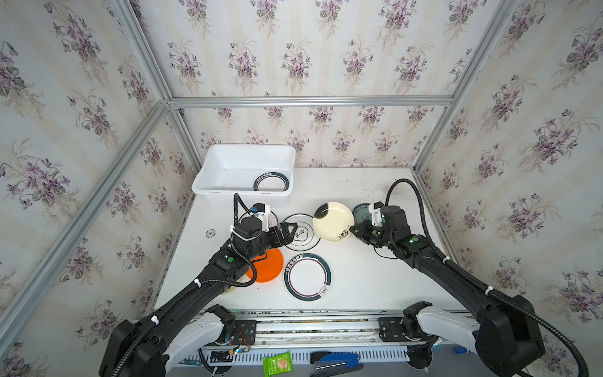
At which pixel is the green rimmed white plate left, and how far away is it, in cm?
(307, 277), 85.5 cm
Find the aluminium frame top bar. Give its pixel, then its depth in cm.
(174, 103), 95.3 cm
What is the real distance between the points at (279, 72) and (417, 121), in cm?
67.8
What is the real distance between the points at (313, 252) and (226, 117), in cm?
74.1
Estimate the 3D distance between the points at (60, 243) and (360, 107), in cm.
110.0
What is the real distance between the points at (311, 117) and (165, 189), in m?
0.72
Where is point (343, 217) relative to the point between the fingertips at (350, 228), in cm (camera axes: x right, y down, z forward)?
-2.2, -3.7, 1.7
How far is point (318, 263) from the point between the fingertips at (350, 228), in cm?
18.8
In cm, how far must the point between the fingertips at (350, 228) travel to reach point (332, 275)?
19.1
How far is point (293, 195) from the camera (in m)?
1.10
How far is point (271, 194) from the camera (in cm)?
93.6
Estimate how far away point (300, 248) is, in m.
0.92
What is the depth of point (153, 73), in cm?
85.2
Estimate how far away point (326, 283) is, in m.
0.84
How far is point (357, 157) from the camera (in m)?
1.26
